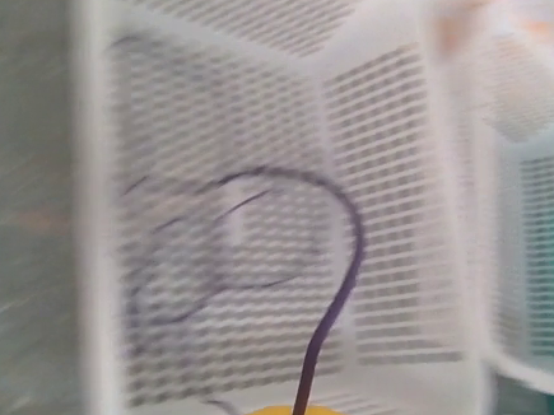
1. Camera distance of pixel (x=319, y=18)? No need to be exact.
0.41 m
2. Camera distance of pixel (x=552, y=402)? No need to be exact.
0.57 m
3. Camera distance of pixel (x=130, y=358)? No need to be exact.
0.30 m
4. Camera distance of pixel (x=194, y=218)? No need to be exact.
0.35 m
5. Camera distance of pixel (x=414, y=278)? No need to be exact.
0.37 m
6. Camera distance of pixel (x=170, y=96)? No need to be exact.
0.36 m
